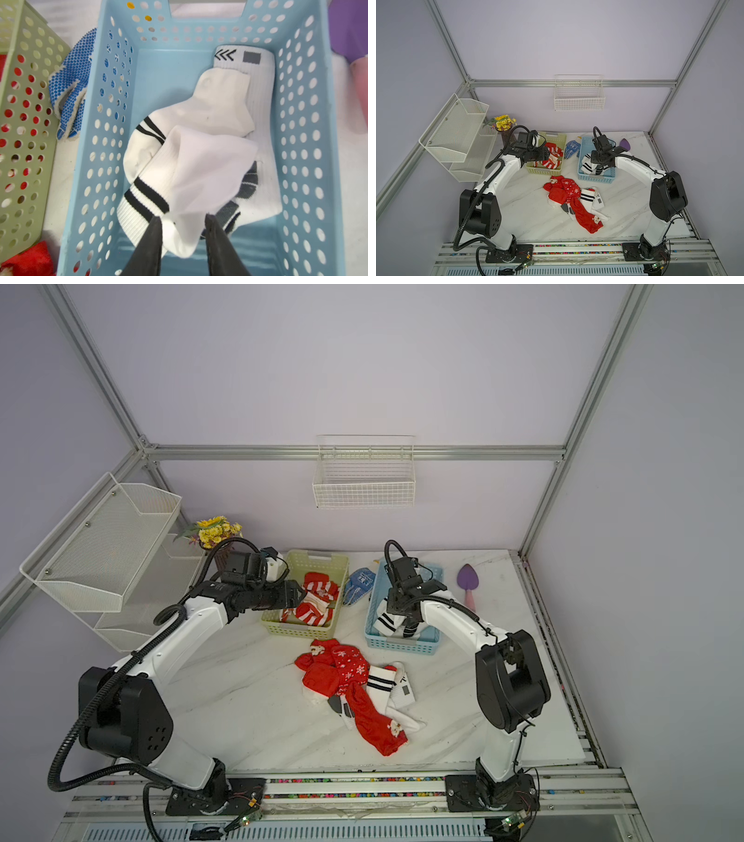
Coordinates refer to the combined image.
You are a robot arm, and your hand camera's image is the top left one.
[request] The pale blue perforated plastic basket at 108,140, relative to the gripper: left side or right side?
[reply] left
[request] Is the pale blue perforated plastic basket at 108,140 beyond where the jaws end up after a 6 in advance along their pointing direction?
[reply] No.
